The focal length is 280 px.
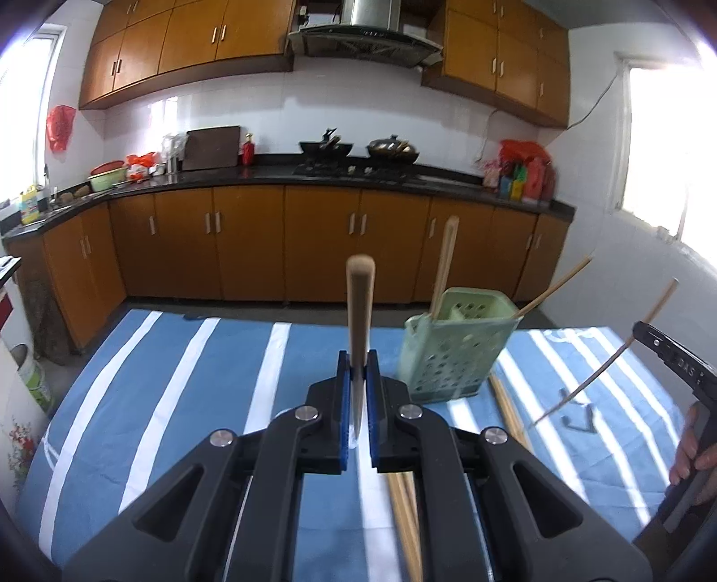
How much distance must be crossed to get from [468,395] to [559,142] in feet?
7.409

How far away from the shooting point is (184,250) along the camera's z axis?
4.301 ft

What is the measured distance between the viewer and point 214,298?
1496 mm

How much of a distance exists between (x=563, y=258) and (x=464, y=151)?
3.585 feet

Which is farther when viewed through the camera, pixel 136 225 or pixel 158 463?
pixel 136 225

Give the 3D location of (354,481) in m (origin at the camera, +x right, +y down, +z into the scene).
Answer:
(-0.004, 0.199, 0.241)

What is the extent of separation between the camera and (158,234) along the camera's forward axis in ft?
4.050

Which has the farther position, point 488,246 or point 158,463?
point 488,246

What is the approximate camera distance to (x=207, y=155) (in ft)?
4.892

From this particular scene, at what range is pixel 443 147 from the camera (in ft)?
5.699

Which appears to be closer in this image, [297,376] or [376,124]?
[297,376]

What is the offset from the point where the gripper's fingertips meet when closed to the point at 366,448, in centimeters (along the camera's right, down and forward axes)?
(1.1, 14.4, 14.8)

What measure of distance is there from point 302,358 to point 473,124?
209.1 cm

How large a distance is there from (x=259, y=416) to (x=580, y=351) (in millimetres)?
649

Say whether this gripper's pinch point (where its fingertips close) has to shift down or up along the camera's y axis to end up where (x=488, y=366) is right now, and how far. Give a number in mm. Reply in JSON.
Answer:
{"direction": "down", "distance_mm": 66}

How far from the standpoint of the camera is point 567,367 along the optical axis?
417mm

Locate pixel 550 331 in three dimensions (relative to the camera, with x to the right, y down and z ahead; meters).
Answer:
(0.452, 0.093, 0.526)

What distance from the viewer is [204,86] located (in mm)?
1289

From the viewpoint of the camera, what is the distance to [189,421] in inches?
10.44

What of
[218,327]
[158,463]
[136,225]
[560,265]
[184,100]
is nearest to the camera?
[158,463]

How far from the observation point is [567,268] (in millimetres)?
1592

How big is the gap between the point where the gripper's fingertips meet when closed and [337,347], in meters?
0.305

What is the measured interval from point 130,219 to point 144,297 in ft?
1.796

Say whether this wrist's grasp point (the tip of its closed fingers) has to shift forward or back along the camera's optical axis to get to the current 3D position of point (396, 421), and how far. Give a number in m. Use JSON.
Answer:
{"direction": "back", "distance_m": 0.055}

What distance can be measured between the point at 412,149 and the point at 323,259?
32.41 inches

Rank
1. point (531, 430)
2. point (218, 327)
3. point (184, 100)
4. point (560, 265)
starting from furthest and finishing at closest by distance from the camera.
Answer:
1. point (560, 265)
2. point (184, 100)
3. point (218, 327)
4. point (531, 430)

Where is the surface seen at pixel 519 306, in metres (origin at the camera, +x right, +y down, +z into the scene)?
(1.242, 0.109, 1.854)
